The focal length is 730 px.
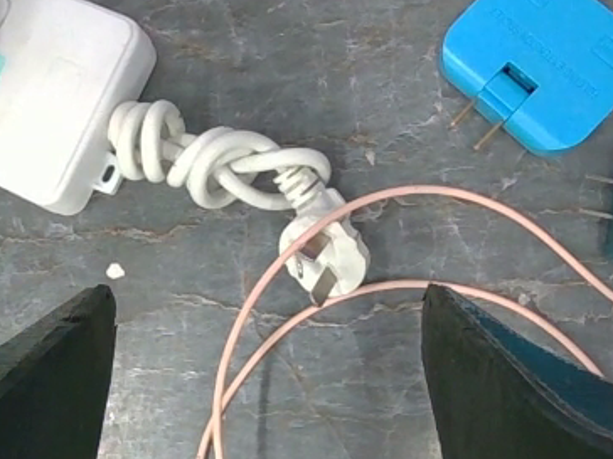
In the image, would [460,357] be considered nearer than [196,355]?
Yes

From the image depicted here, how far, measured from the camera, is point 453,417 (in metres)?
0.124

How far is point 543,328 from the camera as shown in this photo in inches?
10.75

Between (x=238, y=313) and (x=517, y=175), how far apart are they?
120mm

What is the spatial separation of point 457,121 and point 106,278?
151mm

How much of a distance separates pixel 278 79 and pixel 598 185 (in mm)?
130

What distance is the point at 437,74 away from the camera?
0.949 feet

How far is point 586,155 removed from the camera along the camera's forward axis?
28.1cm

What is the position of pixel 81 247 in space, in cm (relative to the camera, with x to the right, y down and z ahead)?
(-9.1, 0.7, 29.1)

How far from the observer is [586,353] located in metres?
0.271

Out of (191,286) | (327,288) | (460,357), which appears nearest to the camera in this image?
(460,357)

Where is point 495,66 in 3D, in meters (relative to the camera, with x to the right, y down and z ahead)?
(0.070, -0.060, 0.271)

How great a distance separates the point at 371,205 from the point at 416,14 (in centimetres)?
8.0

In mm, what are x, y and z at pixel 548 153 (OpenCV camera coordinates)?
(90, -28, 275)

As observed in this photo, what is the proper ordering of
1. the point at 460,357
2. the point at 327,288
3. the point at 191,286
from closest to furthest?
the point at 460,357
the point at 327,288
the point at 191,286

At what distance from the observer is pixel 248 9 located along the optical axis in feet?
0.981

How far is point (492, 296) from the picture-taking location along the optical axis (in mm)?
274

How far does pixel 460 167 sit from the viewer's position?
0.283 m

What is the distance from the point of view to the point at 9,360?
102 millimetres

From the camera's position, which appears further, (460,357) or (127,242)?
(127,242)

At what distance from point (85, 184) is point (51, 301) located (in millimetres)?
52

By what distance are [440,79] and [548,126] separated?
0.047 metres
